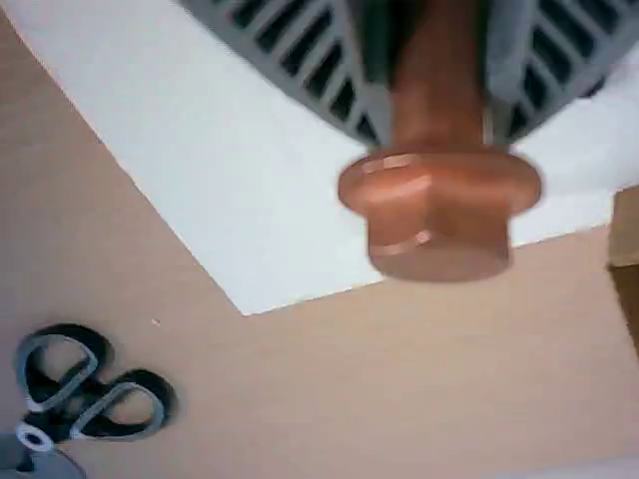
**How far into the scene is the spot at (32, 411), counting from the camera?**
0.239 meters

